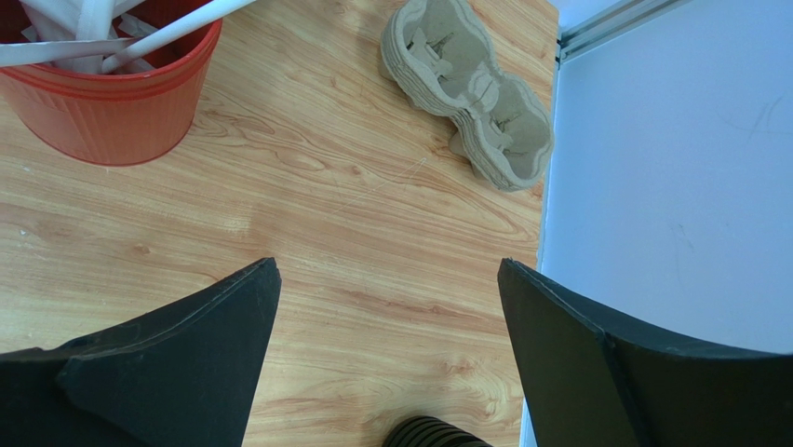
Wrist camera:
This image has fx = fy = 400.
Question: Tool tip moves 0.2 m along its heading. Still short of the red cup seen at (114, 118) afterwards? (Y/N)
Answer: N

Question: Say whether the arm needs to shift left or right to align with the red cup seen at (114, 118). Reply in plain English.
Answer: Compared with the jaws, the red cup seen at (114, 118) is off to the left.

